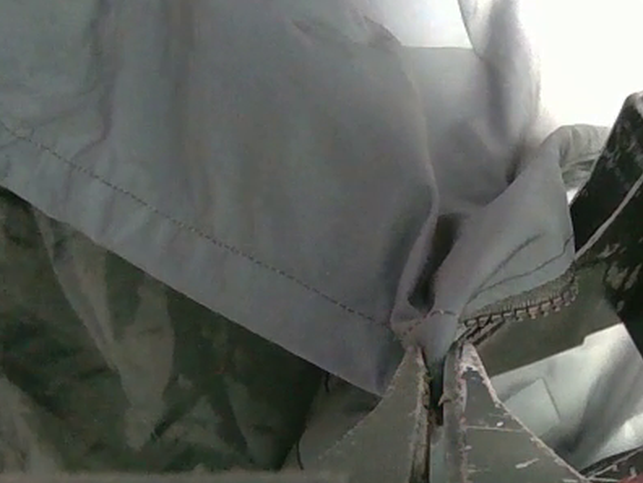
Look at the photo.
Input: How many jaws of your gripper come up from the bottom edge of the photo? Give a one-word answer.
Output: Two
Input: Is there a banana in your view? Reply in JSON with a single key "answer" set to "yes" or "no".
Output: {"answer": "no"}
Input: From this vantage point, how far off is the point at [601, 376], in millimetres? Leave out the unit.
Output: 389
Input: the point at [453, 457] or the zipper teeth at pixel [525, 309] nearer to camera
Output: point at [453, 457]
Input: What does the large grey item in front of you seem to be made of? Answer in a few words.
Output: Woven fabric
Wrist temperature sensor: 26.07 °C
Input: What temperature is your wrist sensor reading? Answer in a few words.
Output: 26.07 °C
